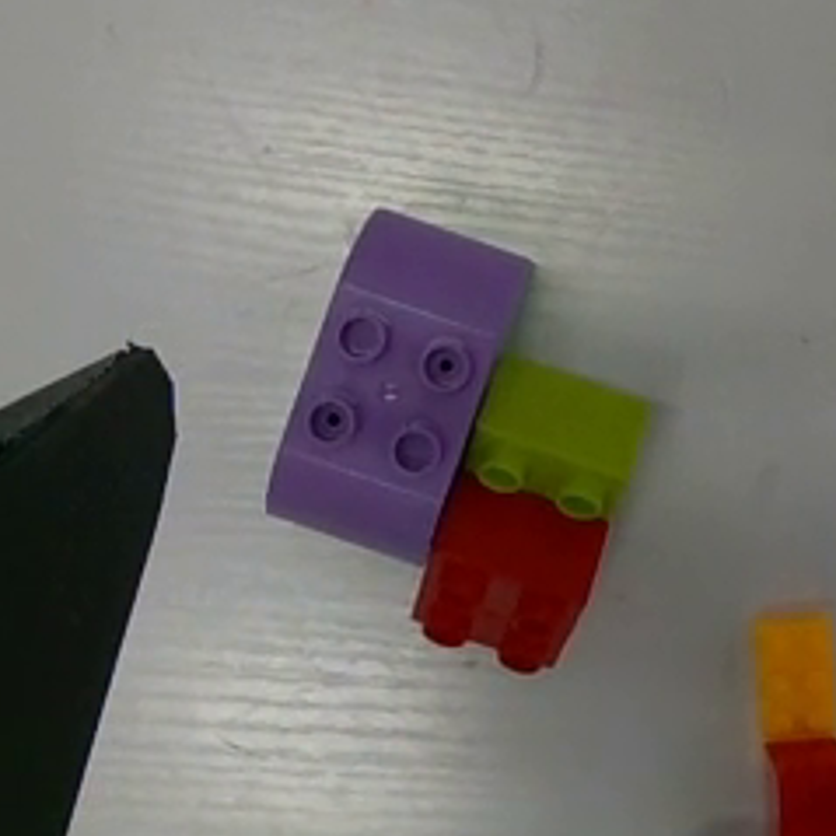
If the gripper drifted off the purple brick at [428, 302] and ended up over the green brick at [557, 438], which way did it drift, right or left?
right

If the purple brick at [428, 302] slid steadily leftward across the picture while the green brick at [557, 438] stayed put, would their side-to-side gap shrink at first?
no

